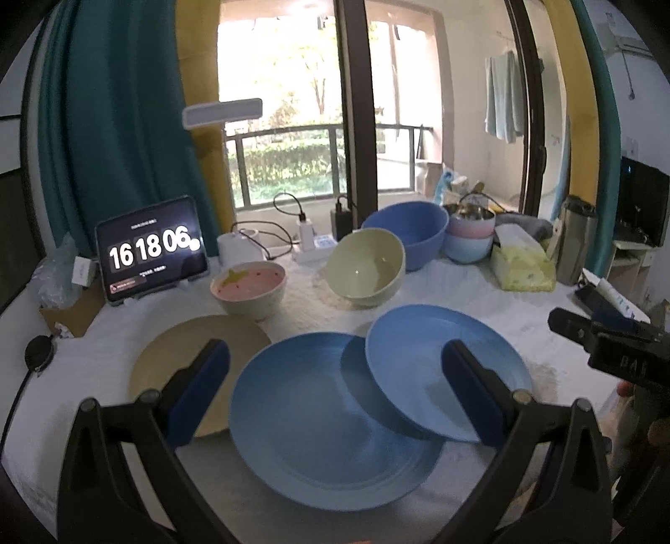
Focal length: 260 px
1. depth from camera for the surface at (282, 90)
In mm, please.
approx. 1599 mm
2. How do the surface at (282, 391) and the surface at (209, 141) compare, which is closer to the camera?
the surface at (282, 391)
3. Between the surface at (314, 191) and the surface at (163, 116), which is nearer the lens?
the surface at (163, 116)
4. Distance, the surface at (163, 116) to the surface at (314, 191)? In mm, please.
approx. 1771 mm
5. Please report the distance between the lens and the surface at (300, 291). In mm, please.
approx. 435 mm
6. Depth of the surface at (339, 346) from the viewer? In mm, please.
approx. 272 mm
